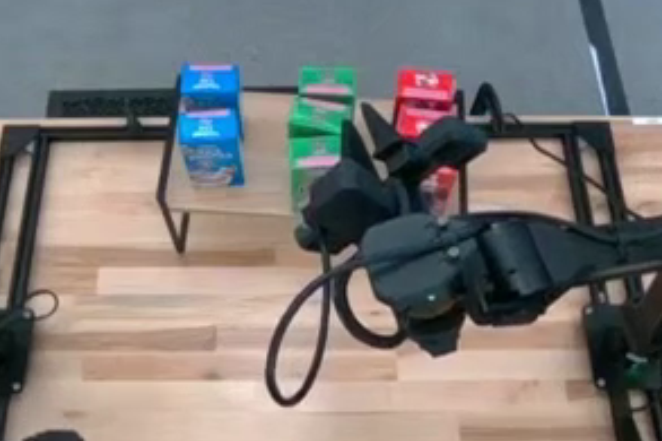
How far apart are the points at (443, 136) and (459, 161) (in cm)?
3.7
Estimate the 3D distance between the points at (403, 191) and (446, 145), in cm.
5.7
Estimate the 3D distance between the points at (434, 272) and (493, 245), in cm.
9.5
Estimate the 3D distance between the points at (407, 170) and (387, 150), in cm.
2.4
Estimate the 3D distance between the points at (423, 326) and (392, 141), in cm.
14.8
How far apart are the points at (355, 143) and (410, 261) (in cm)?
20.0
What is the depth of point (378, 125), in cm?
60.9
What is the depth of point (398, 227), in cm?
48.7
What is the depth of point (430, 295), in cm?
47.4
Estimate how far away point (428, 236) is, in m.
0.482
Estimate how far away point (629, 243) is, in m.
0.580
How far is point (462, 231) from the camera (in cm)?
47.9
